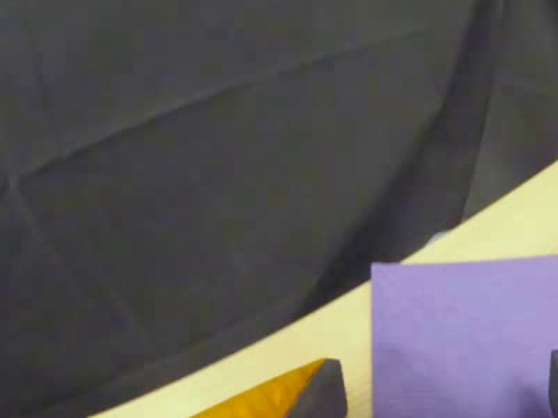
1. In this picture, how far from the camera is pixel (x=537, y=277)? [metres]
~0.205 metres
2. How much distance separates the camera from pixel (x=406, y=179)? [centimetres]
~85.6 centimetres
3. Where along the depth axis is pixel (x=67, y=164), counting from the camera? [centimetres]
~55.9 centimetres
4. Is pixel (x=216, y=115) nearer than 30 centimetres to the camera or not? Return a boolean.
False
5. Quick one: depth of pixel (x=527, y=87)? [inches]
~32.1 inches
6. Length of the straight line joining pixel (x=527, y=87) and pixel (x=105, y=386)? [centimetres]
~111.4 centimetres
